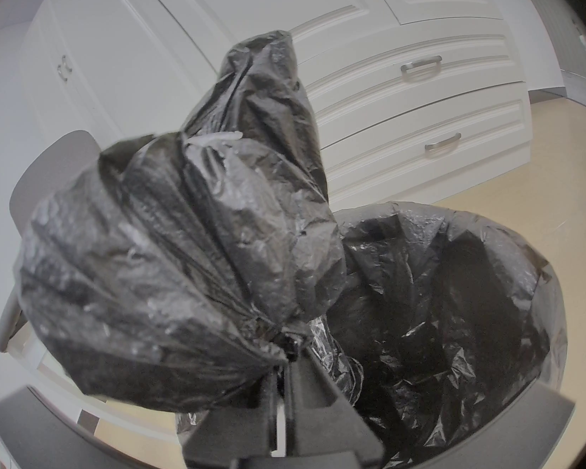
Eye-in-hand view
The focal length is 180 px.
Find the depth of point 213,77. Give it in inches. About 12.1 inches
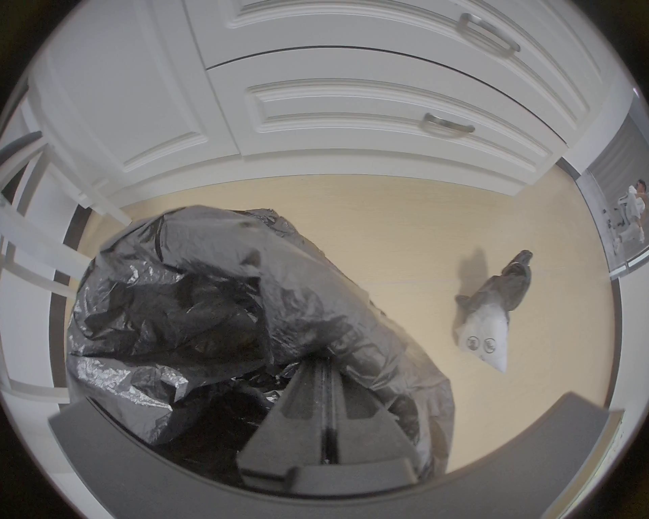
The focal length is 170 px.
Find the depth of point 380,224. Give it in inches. About 13.3 inches
